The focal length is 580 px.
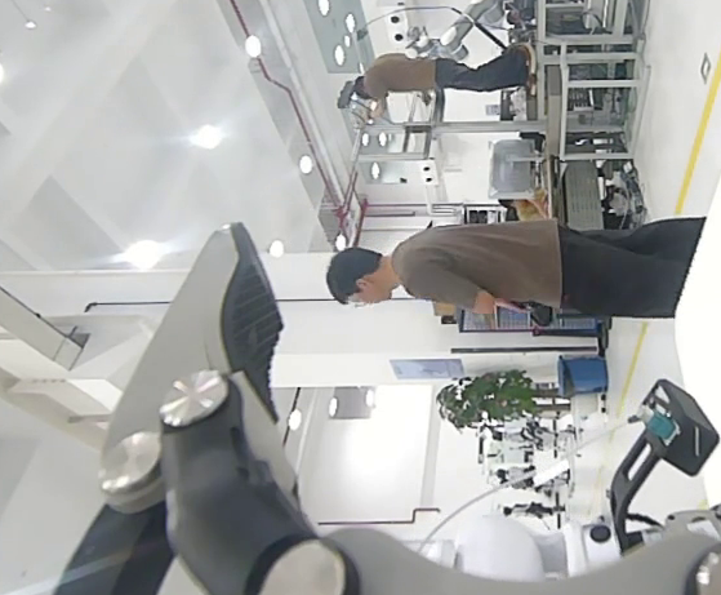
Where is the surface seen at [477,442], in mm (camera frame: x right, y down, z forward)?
(1325, 1534, 6522)

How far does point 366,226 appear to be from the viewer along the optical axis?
708.7 cm

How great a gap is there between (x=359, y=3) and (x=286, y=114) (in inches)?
56.37

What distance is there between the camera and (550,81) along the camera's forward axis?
4.081 meters

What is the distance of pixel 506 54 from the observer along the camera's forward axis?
4.018m

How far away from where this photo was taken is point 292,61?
6.081 m

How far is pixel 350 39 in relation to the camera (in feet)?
20.236

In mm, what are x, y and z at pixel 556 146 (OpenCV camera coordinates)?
(1542, -1194, 4263)

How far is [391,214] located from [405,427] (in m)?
2.414

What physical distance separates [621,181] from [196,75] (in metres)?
3.735

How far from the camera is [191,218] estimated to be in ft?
18.408

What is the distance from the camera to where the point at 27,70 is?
401.1cm

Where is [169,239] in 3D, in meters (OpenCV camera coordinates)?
(-1.506, -0.554, 5.444)

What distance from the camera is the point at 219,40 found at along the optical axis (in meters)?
5.387

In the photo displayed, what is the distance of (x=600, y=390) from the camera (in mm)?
5765

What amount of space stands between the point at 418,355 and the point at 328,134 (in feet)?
9.286
